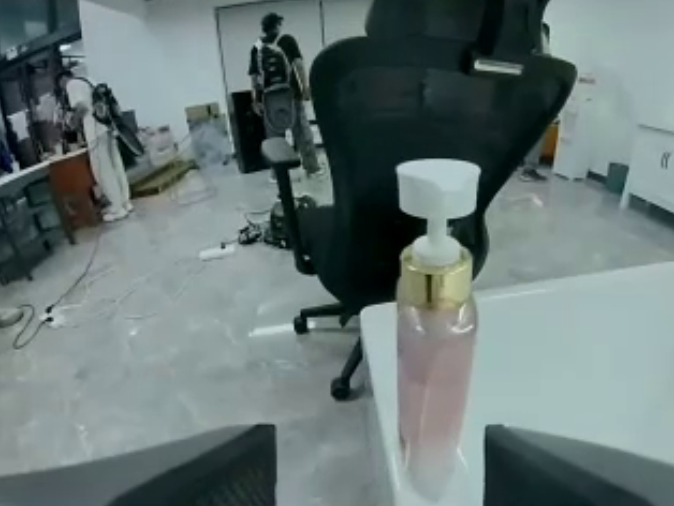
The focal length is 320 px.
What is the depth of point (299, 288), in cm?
156.5
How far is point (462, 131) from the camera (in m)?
0.527
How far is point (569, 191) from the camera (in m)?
2.797
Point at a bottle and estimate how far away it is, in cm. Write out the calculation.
Pixel: (438, 316)
Edges: (398, 329), (475, 329)
Apparent span = 475 - 398 = 77 px
True span ~ 3.9 cm
Depth = focal length * true span / apparent span = 320 * 3.9 / 77 = 16.2 cm
